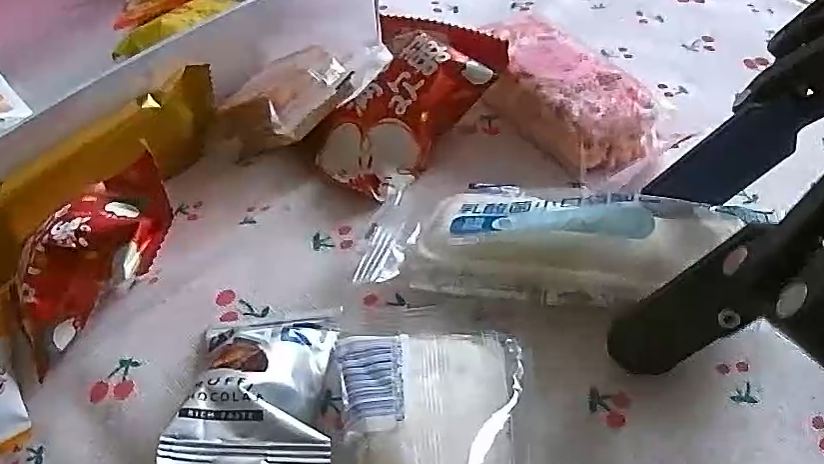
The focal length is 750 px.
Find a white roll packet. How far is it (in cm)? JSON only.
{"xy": [497, 242], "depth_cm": 19.0}
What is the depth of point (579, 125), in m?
0.23
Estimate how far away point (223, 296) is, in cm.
21.2
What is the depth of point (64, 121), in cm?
21.3
